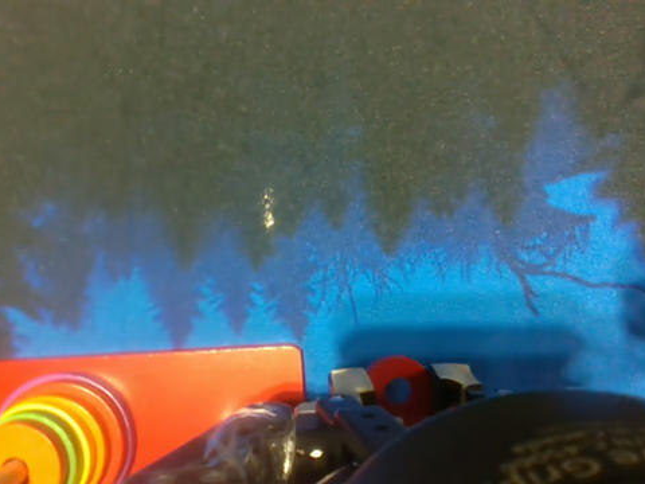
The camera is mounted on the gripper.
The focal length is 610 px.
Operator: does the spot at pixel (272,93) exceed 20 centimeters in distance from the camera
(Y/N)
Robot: Y
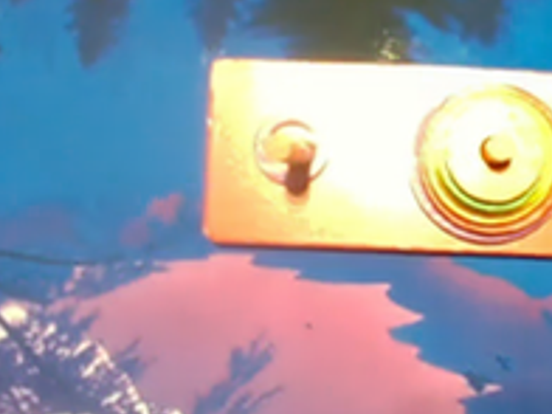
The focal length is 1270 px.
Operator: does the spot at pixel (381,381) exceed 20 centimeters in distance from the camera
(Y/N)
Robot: Y
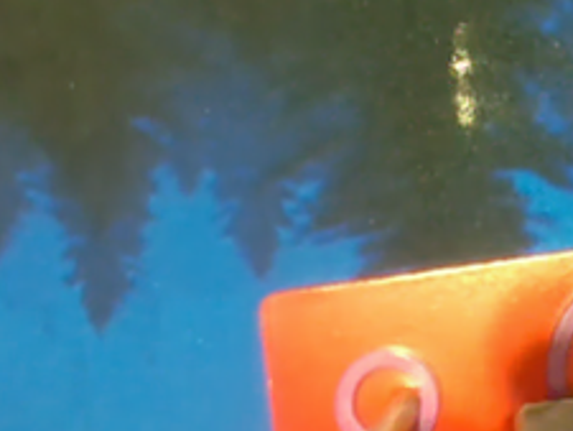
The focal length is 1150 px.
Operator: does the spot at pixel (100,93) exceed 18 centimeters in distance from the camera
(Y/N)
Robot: Y
